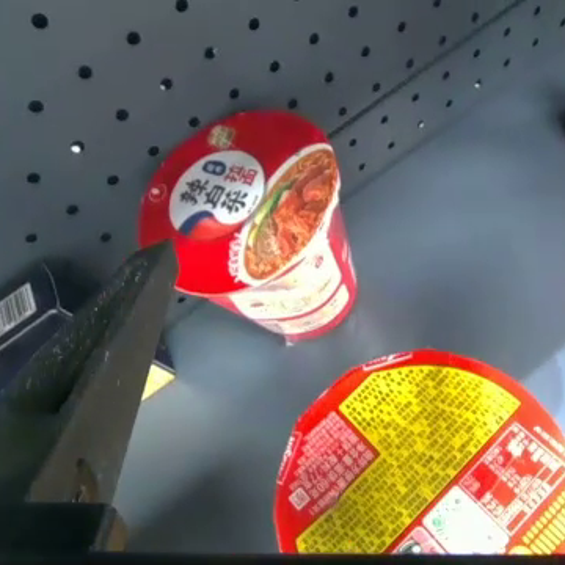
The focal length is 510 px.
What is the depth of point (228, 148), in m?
0.26
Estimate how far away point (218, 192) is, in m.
0.25
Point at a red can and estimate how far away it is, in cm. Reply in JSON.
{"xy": [239, 201], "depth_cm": 24.4}
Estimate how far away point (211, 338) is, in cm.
34.1
